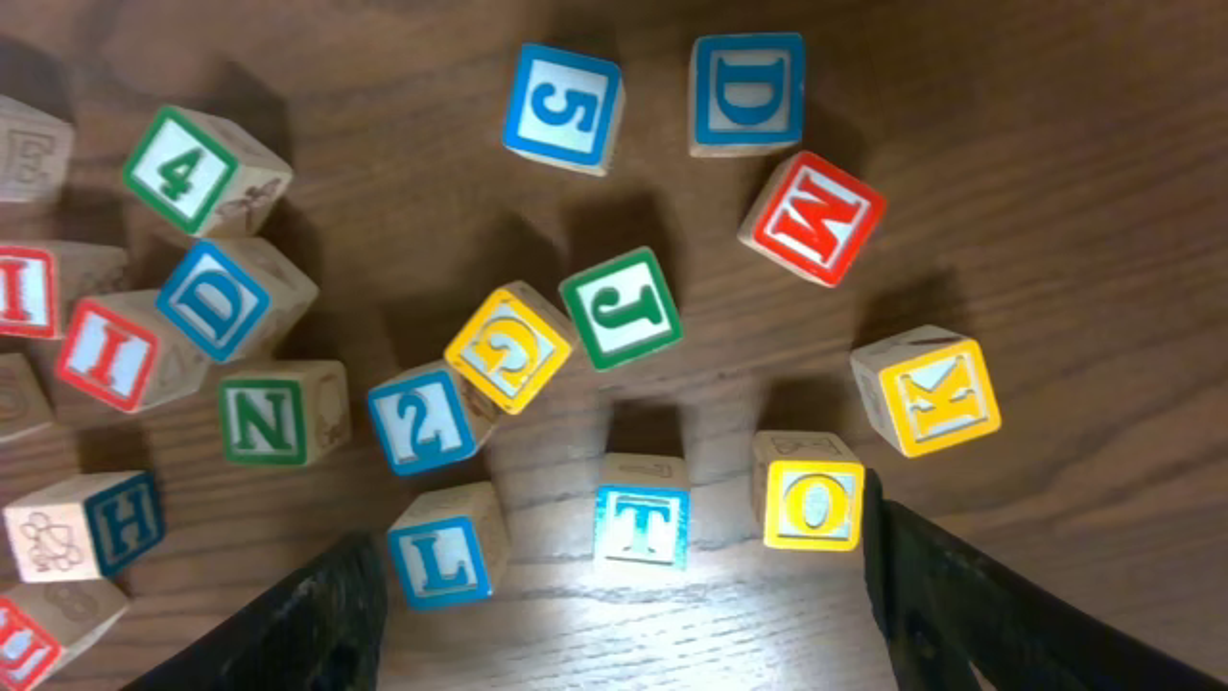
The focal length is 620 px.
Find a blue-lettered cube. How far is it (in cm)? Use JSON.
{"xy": [449, 546], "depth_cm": 20.7}
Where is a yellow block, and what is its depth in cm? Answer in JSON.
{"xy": [505, 352], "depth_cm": 19.4}
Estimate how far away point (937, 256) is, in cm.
21.0
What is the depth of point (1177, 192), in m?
0.20
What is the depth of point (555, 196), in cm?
21.5
